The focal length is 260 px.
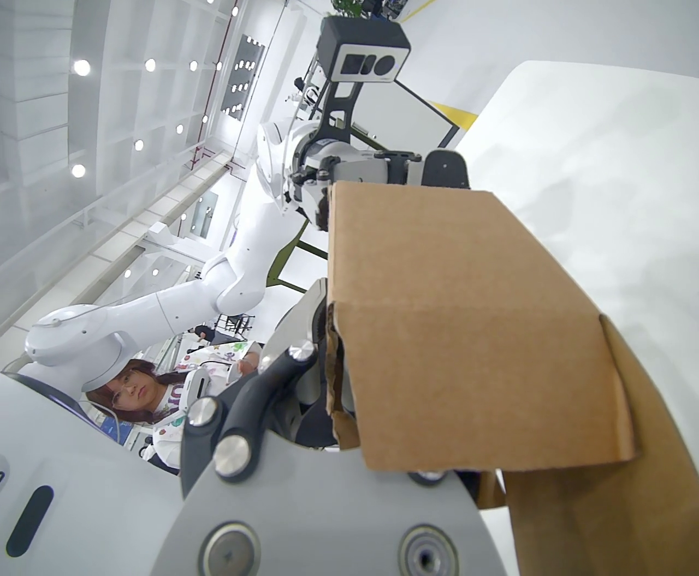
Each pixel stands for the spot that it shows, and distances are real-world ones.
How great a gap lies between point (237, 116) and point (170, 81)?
1.461 m

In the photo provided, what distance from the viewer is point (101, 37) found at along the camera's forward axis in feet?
10.057

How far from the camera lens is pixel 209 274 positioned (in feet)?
1.632

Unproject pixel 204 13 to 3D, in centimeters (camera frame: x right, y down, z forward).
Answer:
(-260.6, -481.1, 443.1)

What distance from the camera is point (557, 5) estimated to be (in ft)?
3.410

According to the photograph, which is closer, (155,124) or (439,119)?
(439,119)

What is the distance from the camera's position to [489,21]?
4.944ft

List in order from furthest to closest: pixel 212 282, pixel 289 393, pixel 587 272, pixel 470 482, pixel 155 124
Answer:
1. pixel 155 124
2. pixel 212 282
3. pixel 587 272
4. pixel 289 393
5. pixel 470 482

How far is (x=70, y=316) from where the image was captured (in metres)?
0.391

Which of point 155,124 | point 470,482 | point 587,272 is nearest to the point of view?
point 470,482

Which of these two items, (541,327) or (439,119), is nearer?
(541,327)

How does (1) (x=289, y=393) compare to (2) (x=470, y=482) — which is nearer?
(2) (x=470, y=482)

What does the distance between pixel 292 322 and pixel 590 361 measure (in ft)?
0.302

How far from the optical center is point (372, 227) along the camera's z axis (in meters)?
0.098

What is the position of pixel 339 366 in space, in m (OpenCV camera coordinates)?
(-0.001, 0.028, 0.076)

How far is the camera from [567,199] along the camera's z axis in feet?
0.835

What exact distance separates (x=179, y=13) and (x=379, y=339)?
21.280 feet

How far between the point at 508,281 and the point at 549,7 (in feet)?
6.130

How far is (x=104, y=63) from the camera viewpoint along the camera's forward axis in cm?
328.6

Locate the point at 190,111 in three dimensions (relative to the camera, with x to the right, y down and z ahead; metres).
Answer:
(-3.328, -3.473, 5.394)

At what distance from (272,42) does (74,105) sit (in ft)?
12.343

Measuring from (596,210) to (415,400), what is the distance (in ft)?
0.947

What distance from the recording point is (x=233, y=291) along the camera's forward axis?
484 mm
